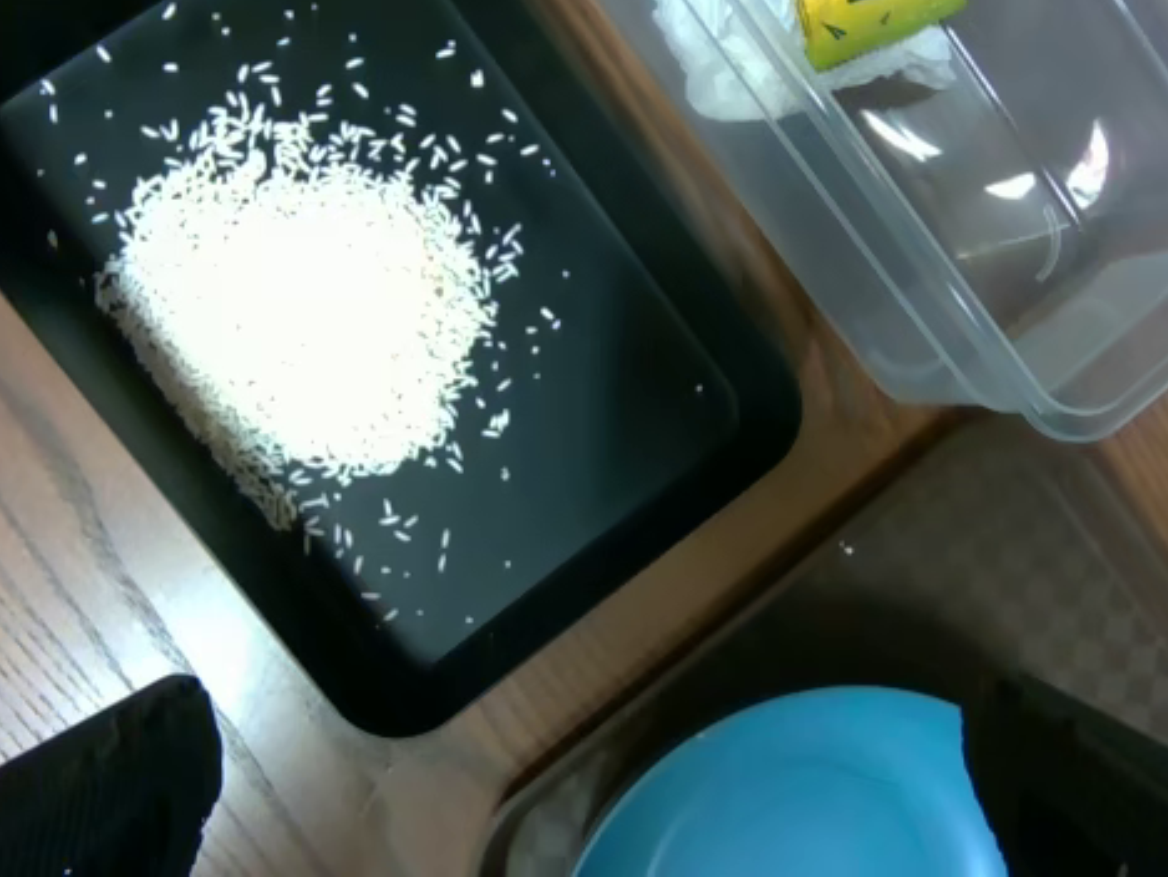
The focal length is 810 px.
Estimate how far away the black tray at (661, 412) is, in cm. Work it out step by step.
Physical span ≈ 20.6 cm
Edge pixels: (112, 425), (563, 61)
Apparent span = √((563 − 112)² + (425 − 61)²) = 580 px
Distance from the camera = focal length × physical span ÷ apparent span = 810 × 20.6 ÷ 580 = 28.8 cm
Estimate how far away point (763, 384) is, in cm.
31.0
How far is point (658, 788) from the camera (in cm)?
29.6
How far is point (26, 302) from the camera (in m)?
0.268
